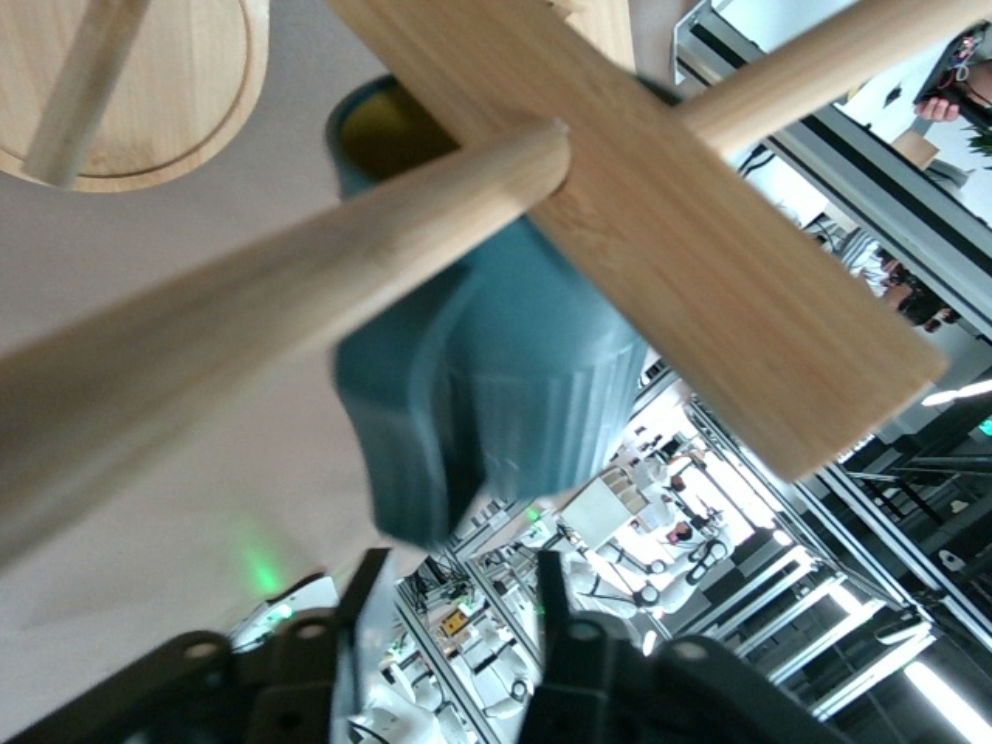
Question: the depth at the pale wooden rod near (104, 37)?
Answer: 0.13 m, roughly.

Question: Please tell me how far I should go up or down in the gripper's frame to center on the pale wooden rod near (104, 37).
Answer: About 0.14 m up.

Question: How far should you strafe to line up with the pale wooden rod near (104, 37)?
Answer: Approximately 0.08 m to the left.

